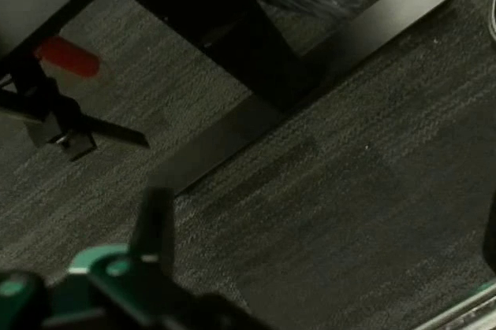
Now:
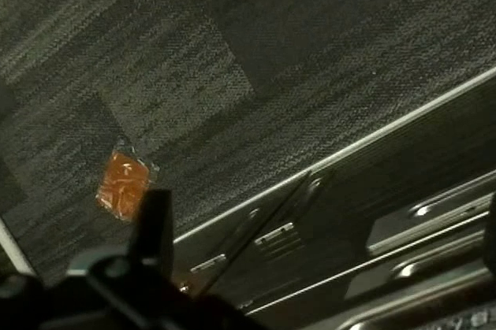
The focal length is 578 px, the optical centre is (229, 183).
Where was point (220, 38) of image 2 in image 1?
[238, 296]
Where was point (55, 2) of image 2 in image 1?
[70, 256]
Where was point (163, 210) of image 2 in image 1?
on the gripper
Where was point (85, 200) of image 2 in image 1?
out of view
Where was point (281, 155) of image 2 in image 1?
out of view
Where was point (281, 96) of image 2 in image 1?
out of view
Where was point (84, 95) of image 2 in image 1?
out of view
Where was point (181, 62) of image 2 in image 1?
hidden
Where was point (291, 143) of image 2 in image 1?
out of view
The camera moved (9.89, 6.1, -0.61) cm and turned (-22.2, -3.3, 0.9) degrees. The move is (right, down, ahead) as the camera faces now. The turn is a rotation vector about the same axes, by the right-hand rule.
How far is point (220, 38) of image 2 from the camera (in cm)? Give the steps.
In image 1: (238, 296)
Lens distortion: small
Corrected for the turn = (238, 296) rotated by (22.2, 3.3, -0.9) degrees = (272, 69)
Parallax in x = 272 - 220 = 52 px
Pixels from centre = 272 - 229 = 43 px
Depth = (focal length * move right - pixels from centre * move ahead) / parallax = (578 * 9.89 - 43 * (-0.61)) / 52 = (5716.42 - (-26.23)) / 52 = 5742.65 / 52 = 110.4 cm
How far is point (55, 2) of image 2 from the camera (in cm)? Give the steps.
In image 1: (70, 256)
Lens distortion: small
Corrected for the turn = (70, 256) rotated by (22.2, 3.3, -0.9) degrees = (101, 31)
Parallax in x = 101 - 55 = 46 px
Pixels from centre = 101 - 229 = -128 px
Depth = (focal length * move right - pixels from centre * move ahead) / parallax = (578 * 9.89 - (-128) * (-0.61)) / 46 = (5716.42 - 78.08) / 46 = 5638.34 / 46 = 122.6 cm
